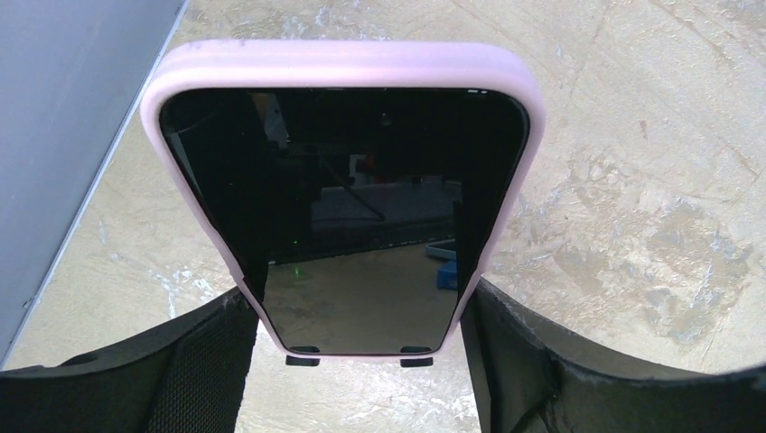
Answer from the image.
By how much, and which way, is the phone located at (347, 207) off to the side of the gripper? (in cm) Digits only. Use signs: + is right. -0.2
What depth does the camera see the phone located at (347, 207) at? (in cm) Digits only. 9.2
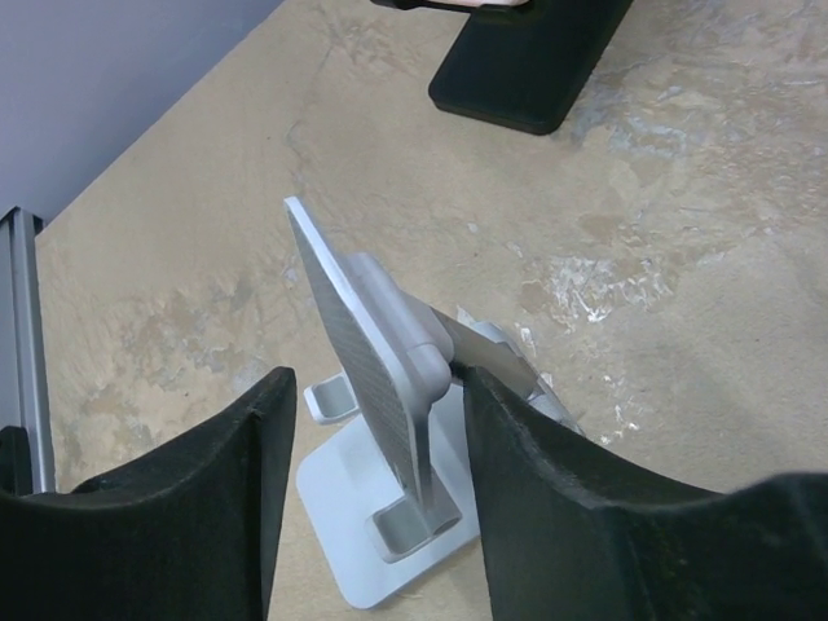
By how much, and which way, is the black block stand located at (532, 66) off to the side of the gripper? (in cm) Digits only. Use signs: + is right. 6.7
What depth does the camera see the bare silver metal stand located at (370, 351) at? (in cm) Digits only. 10.9
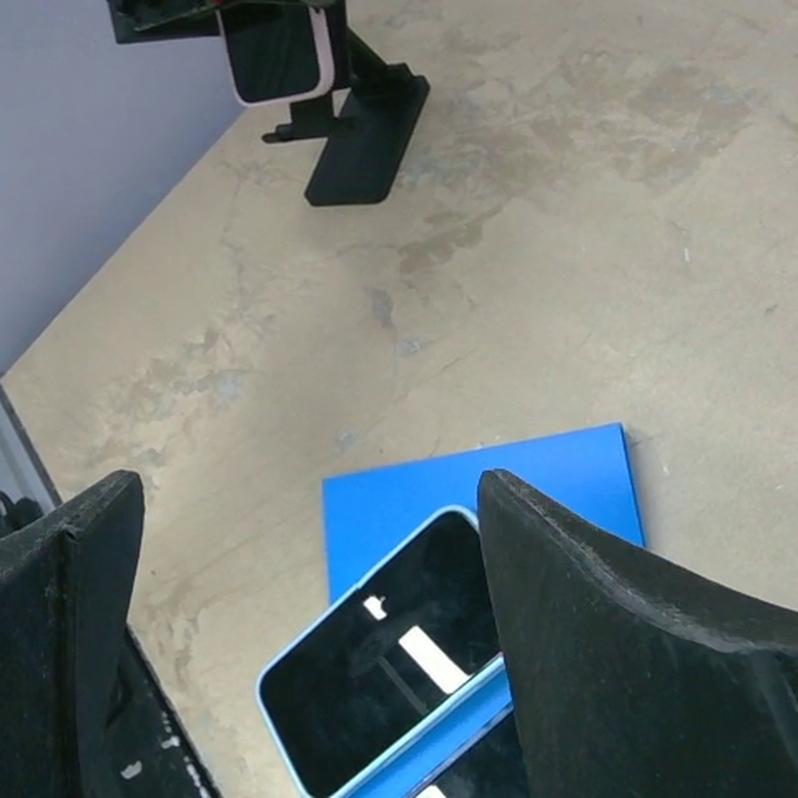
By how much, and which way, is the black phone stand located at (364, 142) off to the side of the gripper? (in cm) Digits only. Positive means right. 3.7
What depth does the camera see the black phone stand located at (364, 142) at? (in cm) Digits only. 53.7
